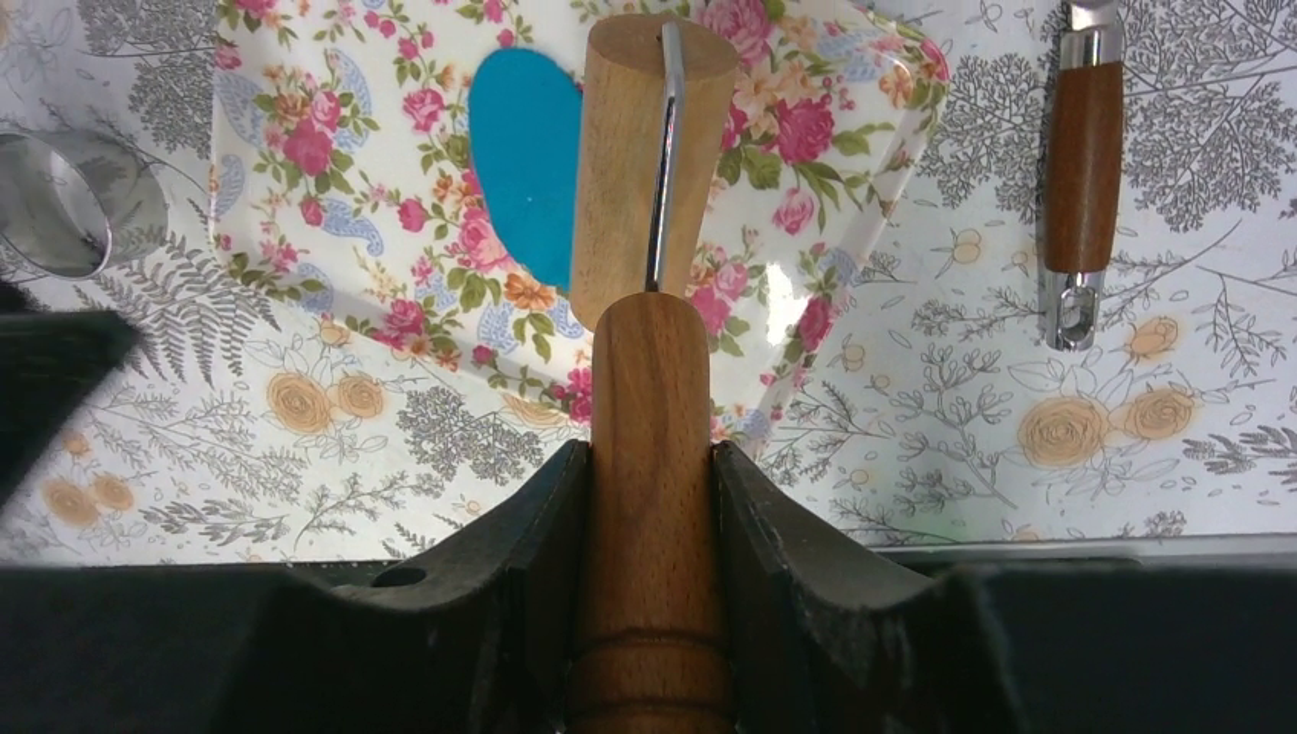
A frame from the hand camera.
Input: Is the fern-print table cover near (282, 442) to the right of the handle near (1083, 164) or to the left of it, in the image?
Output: Left.
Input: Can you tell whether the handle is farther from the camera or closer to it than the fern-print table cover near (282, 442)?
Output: Closer.
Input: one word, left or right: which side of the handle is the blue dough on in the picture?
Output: Left.
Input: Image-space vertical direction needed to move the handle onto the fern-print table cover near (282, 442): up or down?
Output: Down.
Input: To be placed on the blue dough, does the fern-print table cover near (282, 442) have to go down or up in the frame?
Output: Up.
